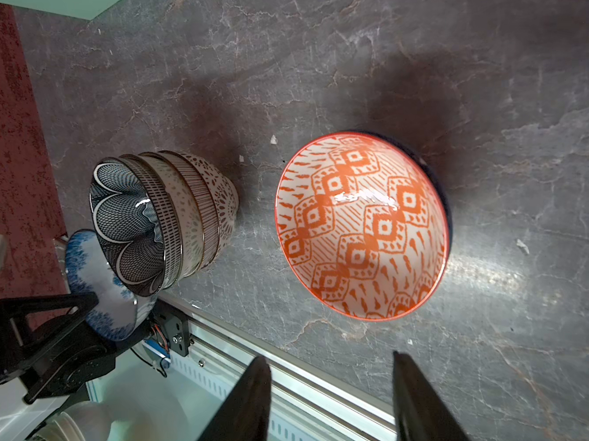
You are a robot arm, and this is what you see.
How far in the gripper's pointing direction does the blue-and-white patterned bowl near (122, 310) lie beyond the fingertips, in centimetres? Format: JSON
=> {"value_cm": 22.0}
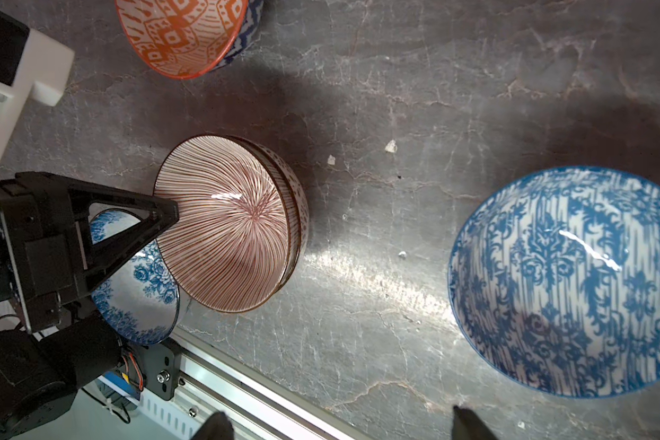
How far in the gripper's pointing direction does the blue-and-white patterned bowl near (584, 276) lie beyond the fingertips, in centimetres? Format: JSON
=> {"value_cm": 12.3}
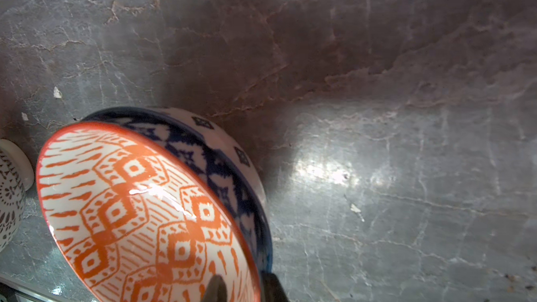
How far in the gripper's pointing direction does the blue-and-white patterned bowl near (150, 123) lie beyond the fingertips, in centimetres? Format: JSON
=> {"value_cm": 2.4}
